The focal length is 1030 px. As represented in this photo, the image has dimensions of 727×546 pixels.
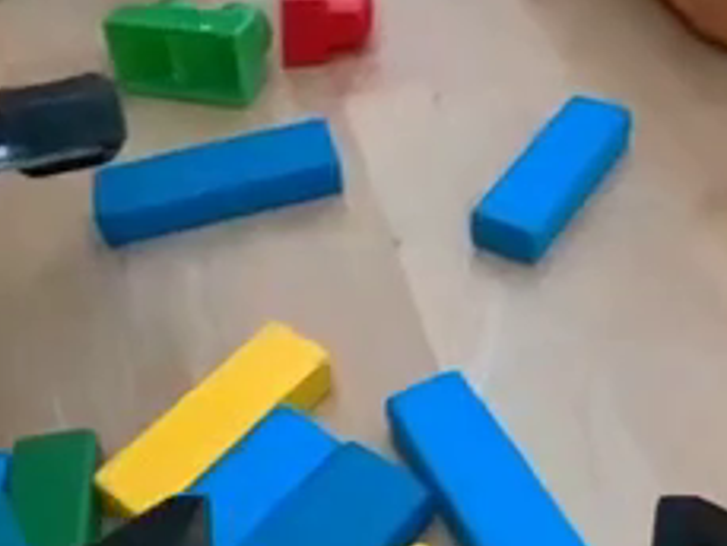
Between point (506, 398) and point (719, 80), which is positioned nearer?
point (506, 398)

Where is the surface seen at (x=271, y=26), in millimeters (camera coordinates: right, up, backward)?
(-39, 102, -441)

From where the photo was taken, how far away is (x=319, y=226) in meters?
0.372

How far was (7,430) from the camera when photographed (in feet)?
1.039

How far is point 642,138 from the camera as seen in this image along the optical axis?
38.8 centimetres

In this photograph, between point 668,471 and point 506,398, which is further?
point 506,398

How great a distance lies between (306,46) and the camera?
440mm

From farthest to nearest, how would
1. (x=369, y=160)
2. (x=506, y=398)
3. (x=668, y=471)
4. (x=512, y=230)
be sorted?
1. (x=369, y=160)
2. (x=512, y=230)
3. (x=506, y=398)
4. (x=668, y=471)

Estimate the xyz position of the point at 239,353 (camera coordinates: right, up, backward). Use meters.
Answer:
(-0.038, -0.025, -0.311)

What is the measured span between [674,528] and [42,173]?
232mm

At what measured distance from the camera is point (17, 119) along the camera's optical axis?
28.2 centimetres

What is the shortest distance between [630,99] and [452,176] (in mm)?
80

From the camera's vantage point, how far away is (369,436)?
301 millimetres

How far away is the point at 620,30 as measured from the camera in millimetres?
441

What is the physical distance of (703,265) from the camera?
0.337 meters

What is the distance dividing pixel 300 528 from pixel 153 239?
149 millimetres

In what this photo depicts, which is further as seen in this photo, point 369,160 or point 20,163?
point 369,160

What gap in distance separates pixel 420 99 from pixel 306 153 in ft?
0.216

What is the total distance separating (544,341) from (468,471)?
0.215 ft

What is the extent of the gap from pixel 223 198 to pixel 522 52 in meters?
0.148

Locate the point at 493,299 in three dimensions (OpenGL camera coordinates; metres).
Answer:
(0.042, -0.009, -0.336)

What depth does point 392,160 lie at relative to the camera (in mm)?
395

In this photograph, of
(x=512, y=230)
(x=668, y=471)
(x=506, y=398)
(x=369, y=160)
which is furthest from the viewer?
(x=369, y=160)
